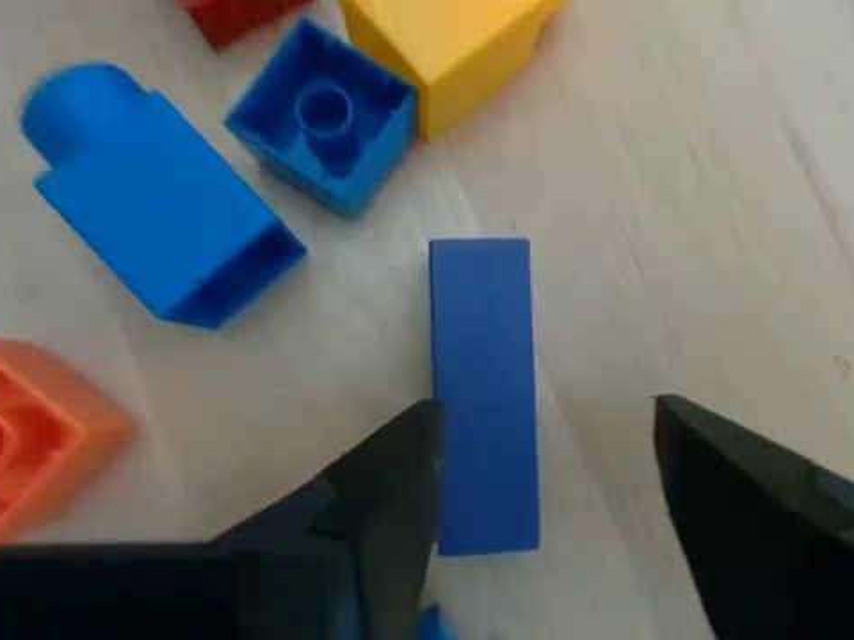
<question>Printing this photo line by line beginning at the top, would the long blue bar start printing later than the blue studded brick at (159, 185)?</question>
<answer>yes</answer>
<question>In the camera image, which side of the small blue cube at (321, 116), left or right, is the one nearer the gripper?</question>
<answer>right</answer>
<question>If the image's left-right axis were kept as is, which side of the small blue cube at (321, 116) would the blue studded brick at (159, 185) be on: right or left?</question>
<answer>left</answer>
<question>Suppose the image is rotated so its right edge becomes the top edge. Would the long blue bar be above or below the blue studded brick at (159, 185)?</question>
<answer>above</answer>
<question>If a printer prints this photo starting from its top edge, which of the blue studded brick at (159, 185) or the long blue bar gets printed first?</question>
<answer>the blue studded brick</answer>
